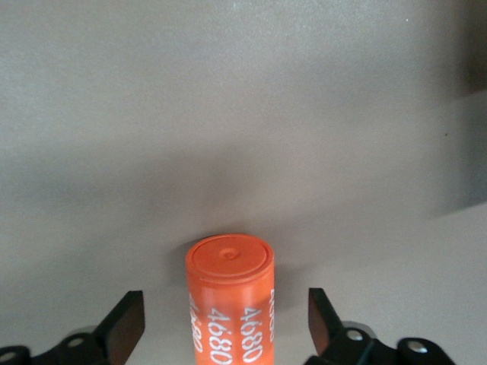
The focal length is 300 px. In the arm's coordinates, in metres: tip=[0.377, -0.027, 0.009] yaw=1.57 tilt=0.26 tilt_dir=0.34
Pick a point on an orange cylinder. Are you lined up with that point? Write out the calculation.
Orange cylinder: at (229, 266)
Spot straight below the gripper: (227, 297)
Offset right in the picture ~ 0.002 m
Offset up in the picture ~ 0.027 m
Picture right, in the arm's axes = (cos(yaw), sin(yaw)) = (cos(1.57), sin(1.57)) = (0.001, 1.000)
Picture up, in the arm's axes = (-sin(yaw), cos(yaw)) = (-1.000, 0.001)
Move = offset right * picture right + offset up * picture up = 0.002 * (0.001, 1.000) + 0.027 * (-1.000, 0.001) = (-0.027, 0.002) m
Target = tip + move = (0.377, -0.027) + (-0.027, 0.002) = (0.350, -0.025) m
Length of the move = sqrt((-0.027)**2 + 0.002**2) = 0.027 m
Lined up (within 0.02 m)? 0.027 >= 0.02, so no
